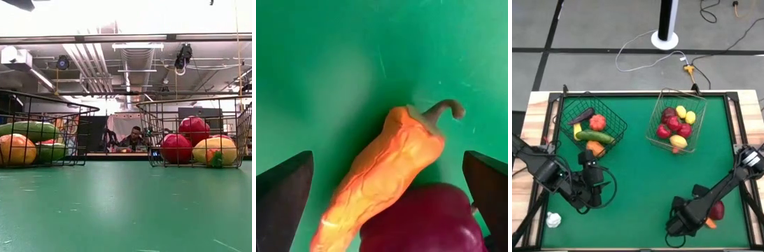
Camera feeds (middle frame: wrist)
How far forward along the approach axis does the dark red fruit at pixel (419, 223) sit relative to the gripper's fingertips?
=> roughly 12 mm
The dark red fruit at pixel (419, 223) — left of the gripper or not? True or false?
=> false
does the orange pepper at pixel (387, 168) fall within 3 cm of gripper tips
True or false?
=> true
